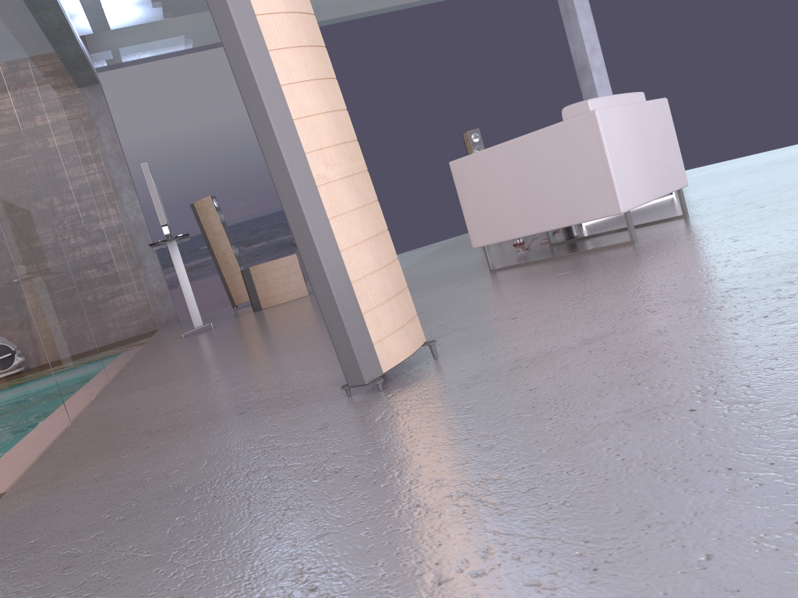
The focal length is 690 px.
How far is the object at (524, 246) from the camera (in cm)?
513.1
